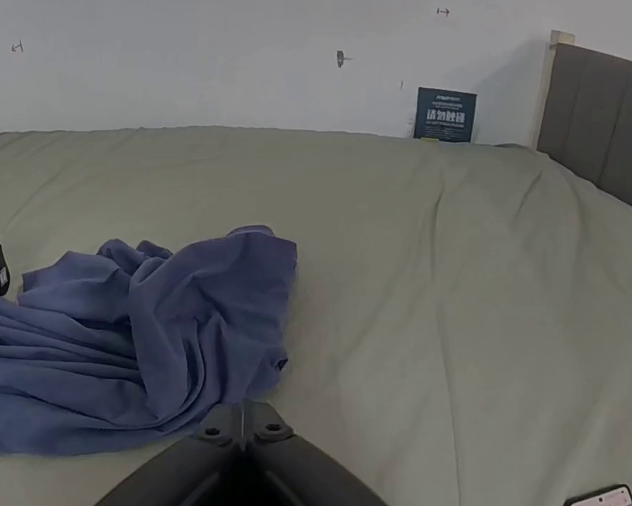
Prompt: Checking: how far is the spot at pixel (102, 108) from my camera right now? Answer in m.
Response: 1.017

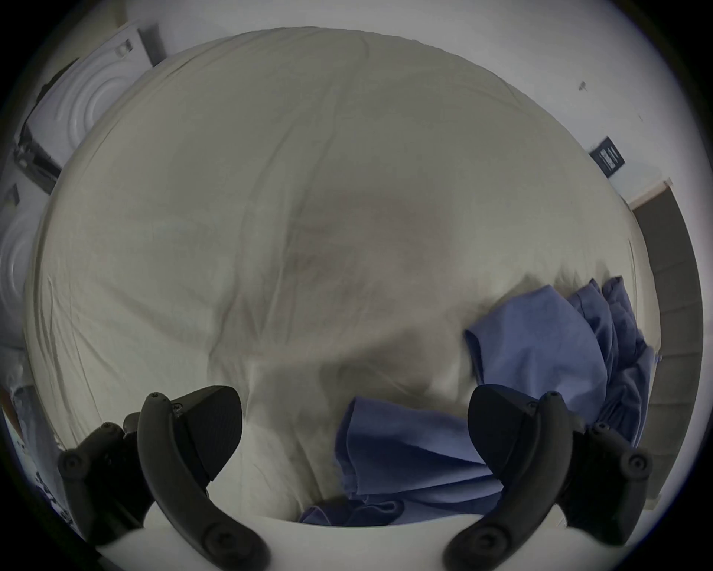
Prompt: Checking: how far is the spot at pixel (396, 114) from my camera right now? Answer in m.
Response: 0.153

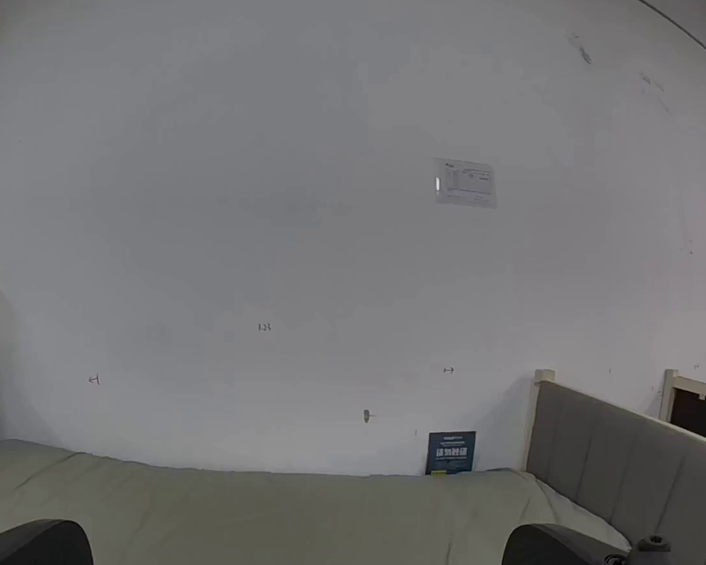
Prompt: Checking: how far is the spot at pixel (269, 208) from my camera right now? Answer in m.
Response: 1.161

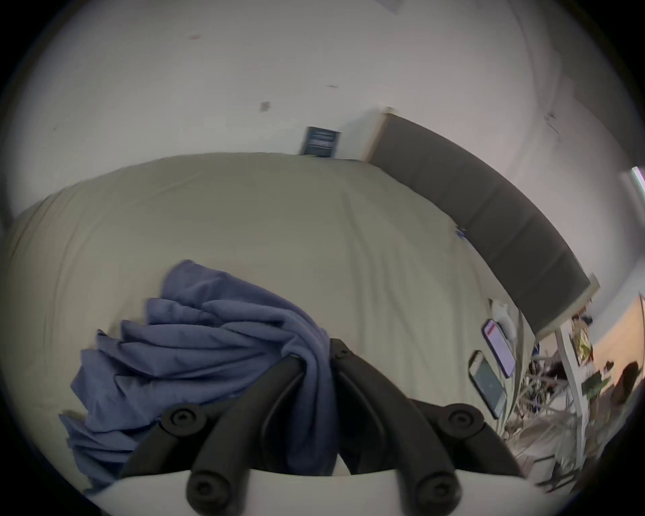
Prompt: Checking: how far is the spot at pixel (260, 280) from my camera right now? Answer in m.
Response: 0.271

